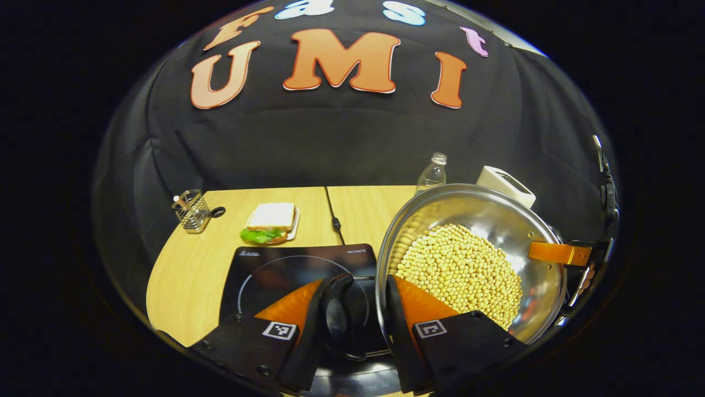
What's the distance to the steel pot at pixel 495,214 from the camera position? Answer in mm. approx. 203 mm
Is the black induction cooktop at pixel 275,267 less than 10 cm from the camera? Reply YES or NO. NO
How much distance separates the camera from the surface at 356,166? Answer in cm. approx. 63.2 cm
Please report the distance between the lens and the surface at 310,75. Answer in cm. approx. 39.8 cm
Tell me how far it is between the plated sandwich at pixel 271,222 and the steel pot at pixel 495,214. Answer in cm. approx. 44.0 cm
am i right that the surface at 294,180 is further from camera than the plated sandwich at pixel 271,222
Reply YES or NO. YES
